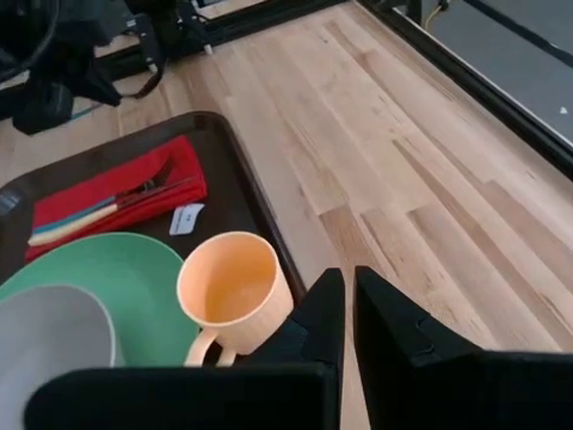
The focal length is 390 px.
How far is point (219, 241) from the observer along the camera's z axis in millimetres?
341

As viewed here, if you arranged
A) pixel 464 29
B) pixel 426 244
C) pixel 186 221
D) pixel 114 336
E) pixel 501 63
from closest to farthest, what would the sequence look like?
1. pixel 114 336
2. pixel 426 244
3. pixel 186 221
4. pixel 501 63
5. pixel 464 29

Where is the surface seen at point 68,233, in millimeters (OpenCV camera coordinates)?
(-271, 23, 498)

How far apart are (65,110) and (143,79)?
39.2 centimetres

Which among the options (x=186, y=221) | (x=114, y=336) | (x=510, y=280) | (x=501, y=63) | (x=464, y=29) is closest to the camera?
(x=114, y=336)

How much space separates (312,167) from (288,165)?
0.033 metres

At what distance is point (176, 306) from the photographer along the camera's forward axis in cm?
40.3

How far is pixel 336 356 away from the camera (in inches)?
2.44

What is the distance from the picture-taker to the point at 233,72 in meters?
0.685

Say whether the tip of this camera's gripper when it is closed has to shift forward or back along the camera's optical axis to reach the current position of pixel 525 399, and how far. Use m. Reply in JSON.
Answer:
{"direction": "back", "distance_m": 0.074}

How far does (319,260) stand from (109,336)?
21.7 cm

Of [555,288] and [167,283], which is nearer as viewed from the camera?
[555,288]

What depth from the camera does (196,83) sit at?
26.90 inches

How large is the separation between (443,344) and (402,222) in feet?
1.252

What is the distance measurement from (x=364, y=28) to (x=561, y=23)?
6.713 feet

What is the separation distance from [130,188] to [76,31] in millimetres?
212

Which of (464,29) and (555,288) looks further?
(464,29)

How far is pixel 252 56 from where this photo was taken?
70.5 centimetres

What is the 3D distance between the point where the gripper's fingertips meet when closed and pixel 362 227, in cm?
33.5

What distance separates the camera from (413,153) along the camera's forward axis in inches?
19.28

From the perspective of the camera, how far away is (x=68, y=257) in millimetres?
456

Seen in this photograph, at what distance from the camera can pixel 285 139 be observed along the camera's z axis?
21.68 inches

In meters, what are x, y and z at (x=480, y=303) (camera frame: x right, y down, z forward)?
(0.184, 0.084, 0.357)

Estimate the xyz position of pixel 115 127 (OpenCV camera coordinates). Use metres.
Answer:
(-0.276, -0.142, 0.643)

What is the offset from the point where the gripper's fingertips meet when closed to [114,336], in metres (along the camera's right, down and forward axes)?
(-0.160, 0.082, 0.221)

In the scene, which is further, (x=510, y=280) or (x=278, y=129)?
(x=278, y=129)

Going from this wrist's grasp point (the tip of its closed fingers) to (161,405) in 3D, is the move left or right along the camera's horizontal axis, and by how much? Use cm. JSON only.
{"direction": "left", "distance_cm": 2.8}
